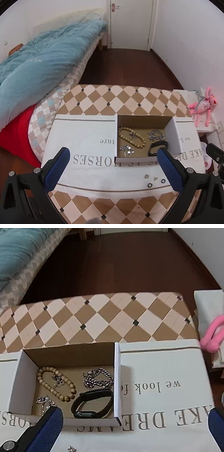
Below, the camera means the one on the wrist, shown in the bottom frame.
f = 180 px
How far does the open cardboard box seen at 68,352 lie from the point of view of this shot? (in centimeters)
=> ~30.1 cm.
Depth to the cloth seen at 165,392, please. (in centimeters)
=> ~28.6 cm.
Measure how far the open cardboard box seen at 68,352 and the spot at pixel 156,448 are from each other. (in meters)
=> ~0.218 m.
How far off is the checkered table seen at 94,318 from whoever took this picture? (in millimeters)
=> ~413 mm.
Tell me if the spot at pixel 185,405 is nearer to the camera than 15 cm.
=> No.
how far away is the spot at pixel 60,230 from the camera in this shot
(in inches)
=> ~40.4 in.
